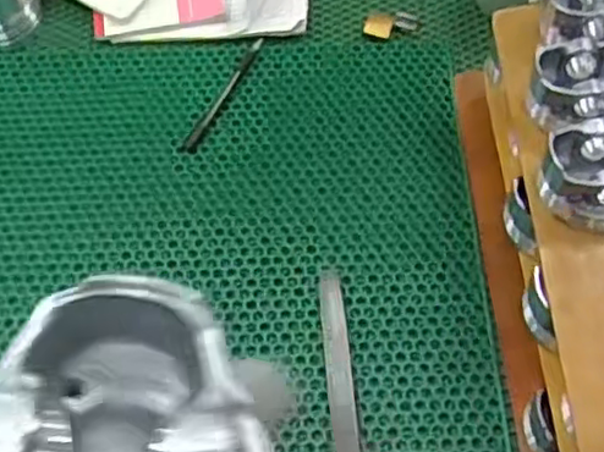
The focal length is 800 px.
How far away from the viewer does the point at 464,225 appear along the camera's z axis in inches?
27.92

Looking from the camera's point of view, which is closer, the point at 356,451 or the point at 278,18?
the point at 356,451

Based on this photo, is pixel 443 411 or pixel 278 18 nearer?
pixel 443 411

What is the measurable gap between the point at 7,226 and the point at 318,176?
0.289 metres

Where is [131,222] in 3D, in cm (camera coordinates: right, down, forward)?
(-15.5, -0.3, 72.5)

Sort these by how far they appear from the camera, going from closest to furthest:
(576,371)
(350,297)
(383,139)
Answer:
1. (576,371)
2. (350,297)
3. (383,139)

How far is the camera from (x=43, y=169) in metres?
0.764

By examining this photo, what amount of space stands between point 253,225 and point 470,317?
206 millimetres

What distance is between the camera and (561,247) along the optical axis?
0.571 metres

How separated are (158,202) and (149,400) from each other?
1.733ft

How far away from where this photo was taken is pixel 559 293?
0.555 metres

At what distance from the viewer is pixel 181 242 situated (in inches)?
27.88

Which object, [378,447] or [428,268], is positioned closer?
[378,447]

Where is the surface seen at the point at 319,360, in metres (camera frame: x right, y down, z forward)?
(0.015, 0.110, 0.652)

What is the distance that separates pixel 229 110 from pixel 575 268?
0.373 meters

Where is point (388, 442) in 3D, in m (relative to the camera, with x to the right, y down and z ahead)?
(0.067, 0.168, 0.618)

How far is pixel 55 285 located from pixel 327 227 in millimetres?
243

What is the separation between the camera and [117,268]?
2.293ft

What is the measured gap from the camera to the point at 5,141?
2.566 feet

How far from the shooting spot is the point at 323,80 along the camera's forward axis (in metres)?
0.796

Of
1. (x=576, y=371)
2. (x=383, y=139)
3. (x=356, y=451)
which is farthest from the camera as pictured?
(x=383, y=139)

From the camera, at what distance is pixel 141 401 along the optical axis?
0.217 m

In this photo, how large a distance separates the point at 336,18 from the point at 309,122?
0.436ft
